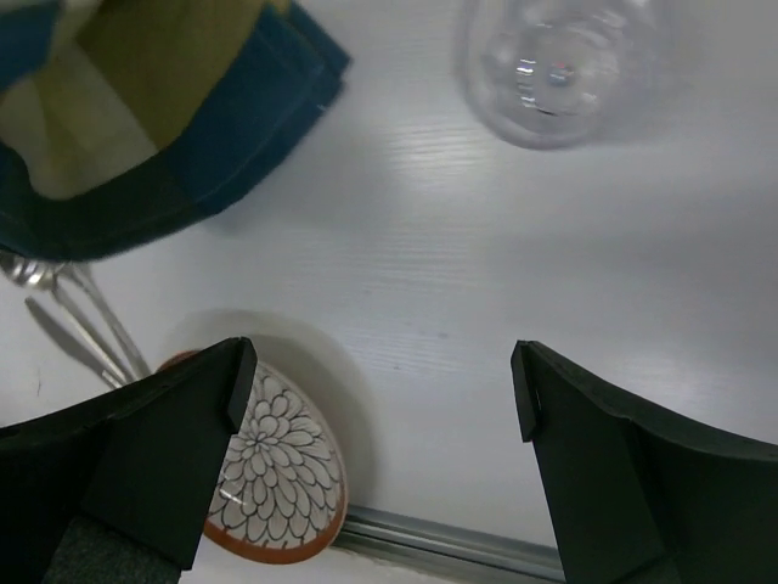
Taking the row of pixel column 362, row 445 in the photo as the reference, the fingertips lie above it.
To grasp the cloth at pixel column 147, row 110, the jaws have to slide left.
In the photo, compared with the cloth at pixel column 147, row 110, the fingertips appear lower.
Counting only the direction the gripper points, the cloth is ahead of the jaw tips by 259 mm.
